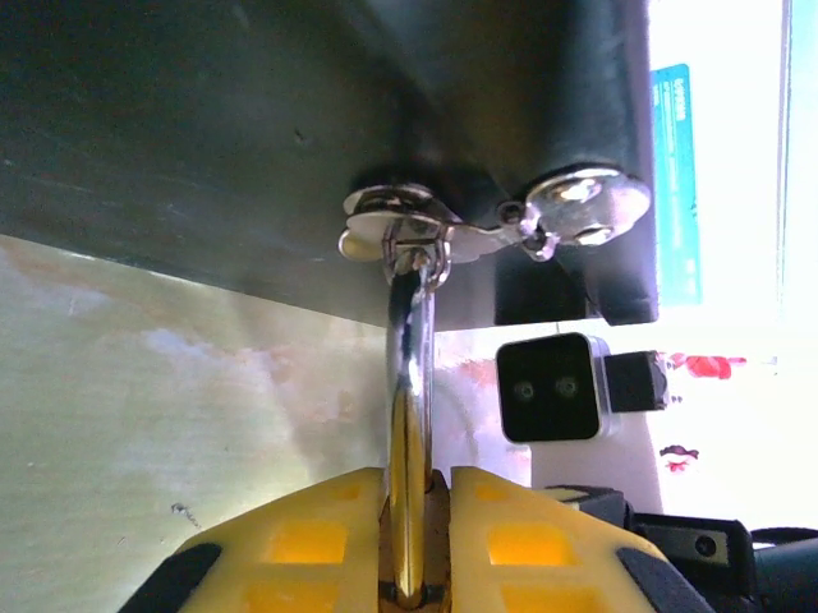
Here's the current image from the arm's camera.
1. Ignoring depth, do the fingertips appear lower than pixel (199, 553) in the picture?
no
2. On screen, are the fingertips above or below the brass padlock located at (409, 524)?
above
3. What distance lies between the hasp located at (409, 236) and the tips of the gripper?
5.0 cm
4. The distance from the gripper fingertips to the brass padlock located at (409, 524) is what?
3.1 cm
